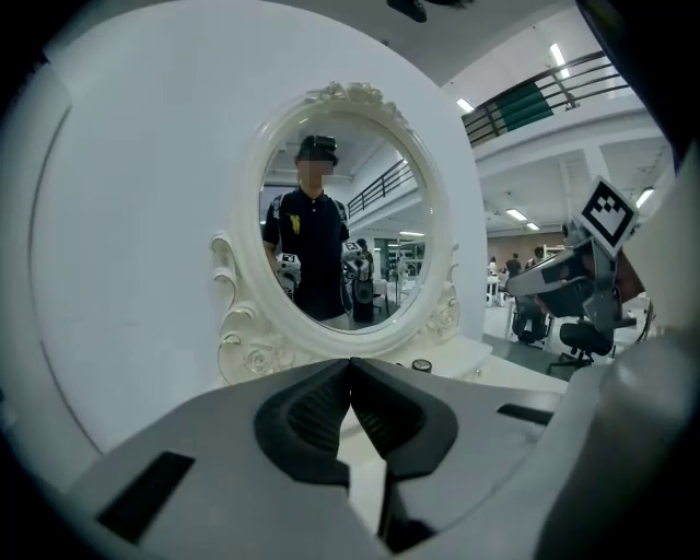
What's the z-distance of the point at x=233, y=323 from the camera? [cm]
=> Approx. 25.6 cm.
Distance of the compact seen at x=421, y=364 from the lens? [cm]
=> Approx. 35.7 cm.
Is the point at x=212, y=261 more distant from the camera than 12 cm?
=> Yes.
